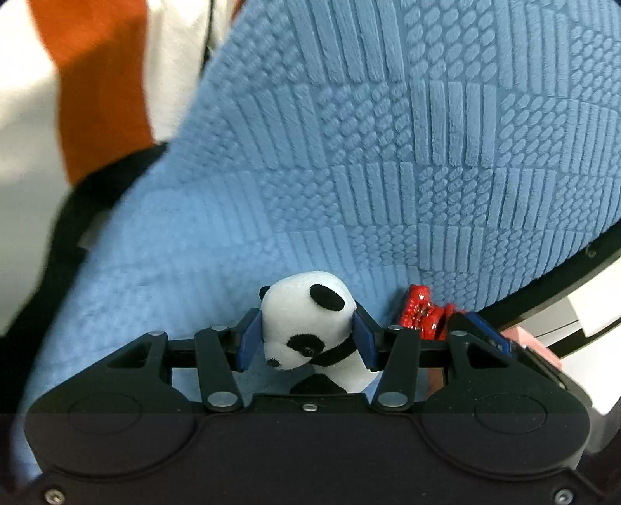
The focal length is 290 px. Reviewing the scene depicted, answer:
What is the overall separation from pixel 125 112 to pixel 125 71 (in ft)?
0.111

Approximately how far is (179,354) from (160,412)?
41mm

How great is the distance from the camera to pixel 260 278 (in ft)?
0.751

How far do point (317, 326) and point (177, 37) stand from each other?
0.260 m

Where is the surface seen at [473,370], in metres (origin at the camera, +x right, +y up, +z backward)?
(0.045, -0.033, -0.068)

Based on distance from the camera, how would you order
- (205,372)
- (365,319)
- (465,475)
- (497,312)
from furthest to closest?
(497,312), (365,319), (205,372), (465,475)

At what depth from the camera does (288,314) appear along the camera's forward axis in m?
0.136

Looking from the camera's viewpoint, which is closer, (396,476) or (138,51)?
(396,476)

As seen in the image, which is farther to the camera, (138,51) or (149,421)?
(138,51)

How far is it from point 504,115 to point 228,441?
0.722 ft

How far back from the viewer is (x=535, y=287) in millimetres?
242

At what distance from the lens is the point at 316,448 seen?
0.047m

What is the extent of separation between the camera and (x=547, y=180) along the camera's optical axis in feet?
0.558

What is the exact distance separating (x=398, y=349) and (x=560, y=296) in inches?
11.00

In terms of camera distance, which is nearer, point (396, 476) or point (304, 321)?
point (396, 476)

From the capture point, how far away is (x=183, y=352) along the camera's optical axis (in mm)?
92

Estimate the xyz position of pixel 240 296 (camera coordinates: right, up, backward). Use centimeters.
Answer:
(-5.7, -3.6, -22.7)

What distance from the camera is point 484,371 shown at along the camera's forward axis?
66mm

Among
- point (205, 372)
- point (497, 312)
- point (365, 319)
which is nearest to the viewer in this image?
point (205, 372)

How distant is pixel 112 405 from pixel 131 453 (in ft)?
0.055

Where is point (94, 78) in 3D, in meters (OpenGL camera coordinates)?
(-0.152, 0.121, -0.131)

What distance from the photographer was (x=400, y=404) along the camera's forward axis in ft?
0.193

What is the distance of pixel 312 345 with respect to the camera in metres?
0.137
